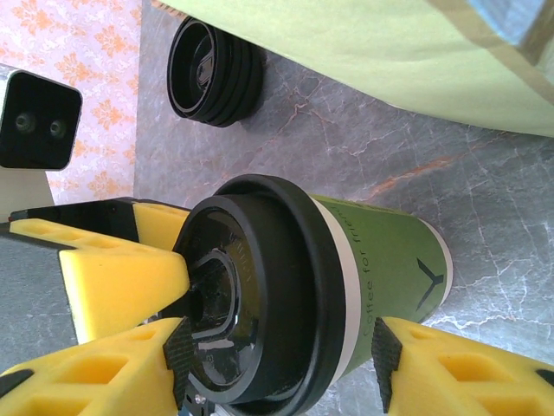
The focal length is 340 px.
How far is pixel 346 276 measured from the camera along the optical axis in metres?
0.109

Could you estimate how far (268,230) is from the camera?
10.6cm

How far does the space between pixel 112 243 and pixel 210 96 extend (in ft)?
0.613

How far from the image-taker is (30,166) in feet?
0.513

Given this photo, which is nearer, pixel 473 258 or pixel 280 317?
pixel 280 317

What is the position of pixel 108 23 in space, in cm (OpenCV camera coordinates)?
(-33.7, -35.5, 65.6)

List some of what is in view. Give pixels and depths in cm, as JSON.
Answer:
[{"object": "cup", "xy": [381, 260], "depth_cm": 12.6}]

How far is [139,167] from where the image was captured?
0.595 m

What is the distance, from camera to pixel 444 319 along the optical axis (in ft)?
0.592

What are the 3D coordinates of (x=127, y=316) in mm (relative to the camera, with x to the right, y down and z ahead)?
(-51, 37, 112)

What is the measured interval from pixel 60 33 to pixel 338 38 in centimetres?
73.6

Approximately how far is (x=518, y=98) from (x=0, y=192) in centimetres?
19.6

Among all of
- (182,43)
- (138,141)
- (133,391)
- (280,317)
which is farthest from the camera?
(138,141)

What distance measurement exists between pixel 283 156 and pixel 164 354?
9.02 inches

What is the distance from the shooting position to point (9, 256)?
0.105 metres

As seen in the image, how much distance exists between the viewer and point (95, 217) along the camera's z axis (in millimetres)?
185

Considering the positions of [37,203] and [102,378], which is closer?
[102,378]

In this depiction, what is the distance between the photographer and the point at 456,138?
0.583ft
